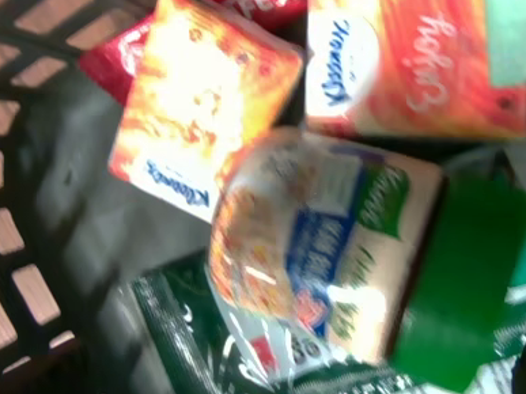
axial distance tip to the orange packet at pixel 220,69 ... 9 cm
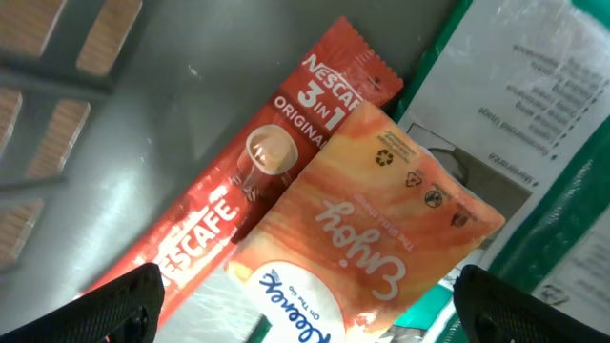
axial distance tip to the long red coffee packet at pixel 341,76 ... 4 cm
